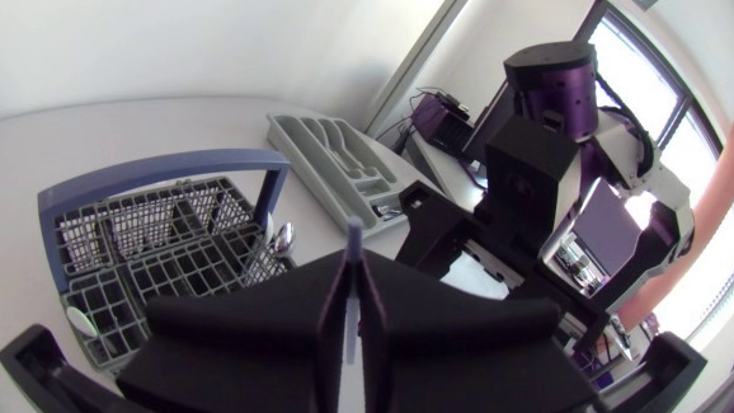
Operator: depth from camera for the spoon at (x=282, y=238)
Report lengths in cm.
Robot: I'd say 26.3 cm.
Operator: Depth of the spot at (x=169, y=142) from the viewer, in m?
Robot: That's 0.441 m.
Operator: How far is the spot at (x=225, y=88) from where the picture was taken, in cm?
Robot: Depth: 66.9 cm.
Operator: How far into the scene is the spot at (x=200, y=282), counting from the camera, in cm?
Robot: Roughly 20.8 cm.
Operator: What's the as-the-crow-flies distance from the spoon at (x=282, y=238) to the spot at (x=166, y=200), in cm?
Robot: 13.0 cm or so.
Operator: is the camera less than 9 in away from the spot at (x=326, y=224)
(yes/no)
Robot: no
